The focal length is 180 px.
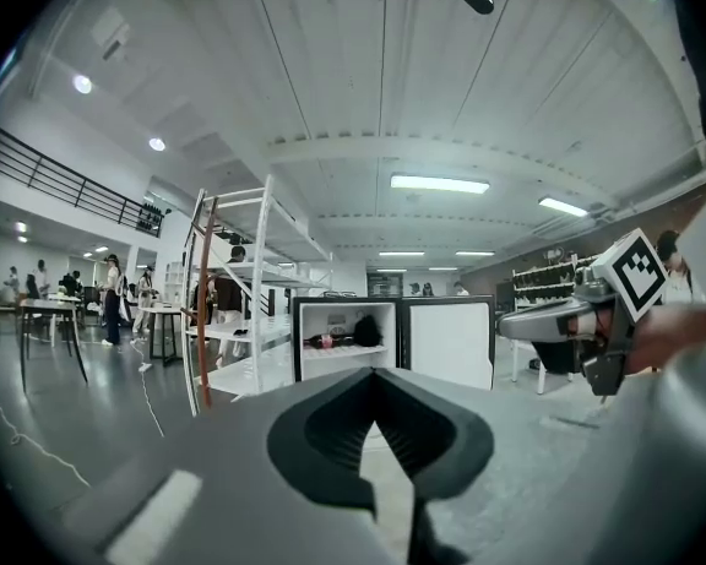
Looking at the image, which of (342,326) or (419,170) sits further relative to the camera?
(419,170)

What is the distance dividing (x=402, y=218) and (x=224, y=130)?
3.142 meters

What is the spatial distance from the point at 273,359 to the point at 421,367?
1601mm

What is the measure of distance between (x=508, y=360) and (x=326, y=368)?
3613mm

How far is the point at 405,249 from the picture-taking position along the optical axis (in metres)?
4.784

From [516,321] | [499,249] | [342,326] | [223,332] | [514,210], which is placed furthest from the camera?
[499,249]

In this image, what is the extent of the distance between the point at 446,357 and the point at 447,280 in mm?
4739

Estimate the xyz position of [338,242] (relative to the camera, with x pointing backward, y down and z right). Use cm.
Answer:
(-506.7, -112.4, -39.9)

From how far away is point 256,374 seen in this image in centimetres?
92.1

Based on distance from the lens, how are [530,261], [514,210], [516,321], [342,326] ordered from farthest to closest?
1. [530,261]
2. [514,210]
3. [342,326]
4. [516,321]

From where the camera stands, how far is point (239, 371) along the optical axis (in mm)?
1279

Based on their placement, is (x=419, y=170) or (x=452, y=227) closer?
(x=419, y=170)

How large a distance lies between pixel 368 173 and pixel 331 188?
66.9 centimetres

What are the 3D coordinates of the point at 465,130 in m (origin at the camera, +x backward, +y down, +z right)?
(-1.341, -1.552, 1.111)

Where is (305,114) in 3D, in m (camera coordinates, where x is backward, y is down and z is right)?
(-1.359, -1.575, -0.479)

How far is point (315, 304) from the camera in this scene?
64.2cm

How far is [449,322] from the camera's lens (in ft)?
2.225

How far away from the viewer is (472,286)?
5109mm

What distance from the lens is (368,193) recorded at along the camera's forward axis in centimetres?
273.5

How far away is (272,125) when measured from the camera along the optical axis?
146.5cm

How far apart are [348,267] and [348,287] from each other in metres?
0.560

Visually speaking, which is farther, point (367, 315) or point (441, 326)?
point (367, 315)

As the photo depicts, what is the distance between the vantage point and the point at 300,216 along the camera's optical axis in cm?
303.2
